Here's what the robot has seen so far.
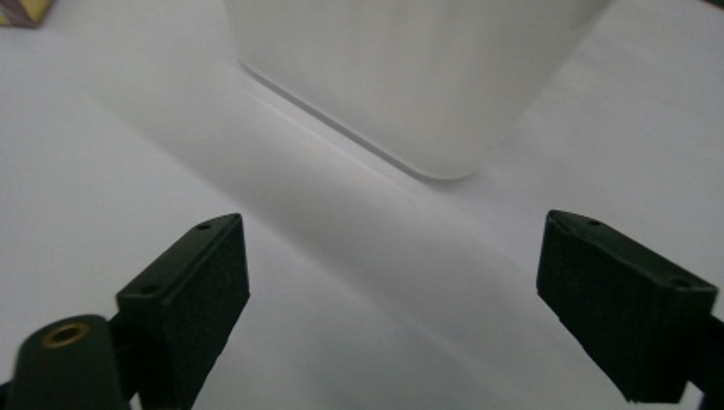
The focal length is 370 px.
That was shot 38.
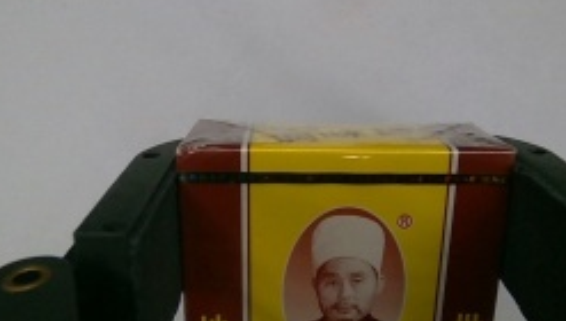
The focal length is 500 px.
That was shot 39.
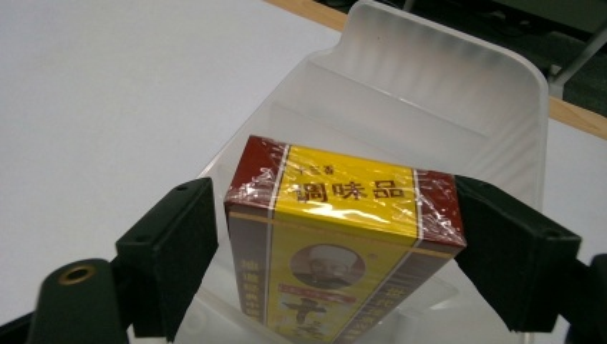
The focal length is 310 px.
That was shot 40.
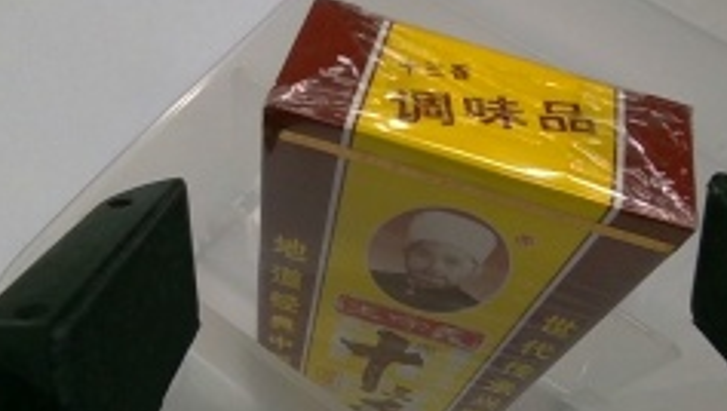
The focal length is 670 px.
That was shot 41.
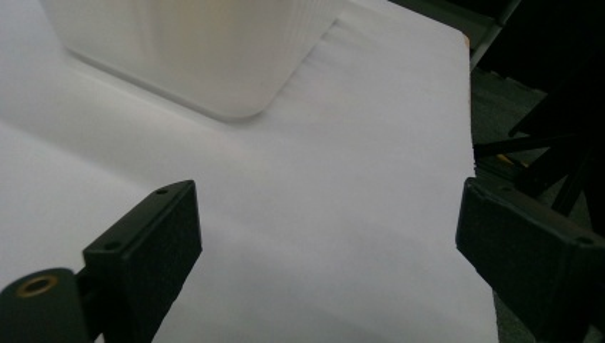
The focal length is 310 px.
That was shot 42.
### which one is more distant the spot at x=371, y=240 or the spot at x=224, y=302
spot at x=371, y=240

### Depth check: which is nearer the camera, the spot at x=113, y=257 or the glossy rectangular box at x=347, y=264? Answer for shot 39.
spot at x=113, y=257

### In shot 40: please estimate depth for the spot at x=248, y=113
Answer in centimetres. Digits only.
26.4

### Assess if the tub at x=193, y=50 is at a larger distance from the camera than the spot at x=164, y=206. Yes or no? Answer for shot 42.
Yes.

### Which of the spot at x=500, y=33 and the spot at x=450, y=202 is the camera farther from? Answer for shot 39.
spot at x=500, y=33

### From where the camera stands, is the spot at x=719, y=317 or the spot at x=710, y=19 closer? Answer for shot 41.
spot at x=719, y=317

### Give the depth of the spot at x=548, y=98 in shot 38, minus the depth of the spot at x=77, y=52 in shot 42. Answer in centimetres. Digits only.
4.1

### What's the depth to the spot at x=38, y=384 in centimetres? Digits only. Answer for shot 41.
6.3

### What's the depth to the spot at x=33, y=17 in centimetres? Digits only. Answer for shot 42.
19.7

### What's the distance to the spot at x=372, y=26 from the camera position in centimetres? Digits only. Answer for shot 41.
9.6

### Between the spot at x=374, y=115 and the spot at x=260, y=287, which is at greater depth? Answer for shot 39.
spot at x=374, y=115

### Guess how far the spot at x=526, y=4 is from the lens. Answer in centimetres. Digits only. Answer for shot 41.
23.0

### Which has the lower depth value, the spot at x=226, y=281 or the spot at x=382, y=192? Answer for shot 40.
spot at x=382, y=192

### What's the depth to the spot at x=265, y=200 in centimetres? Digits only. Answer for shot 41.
10.6

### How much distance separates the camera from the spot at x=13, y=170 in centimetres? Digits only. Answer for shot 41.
21.6

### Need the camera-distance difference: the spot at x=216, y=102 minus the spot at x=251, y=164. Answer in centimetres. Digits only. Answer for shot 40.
19.0

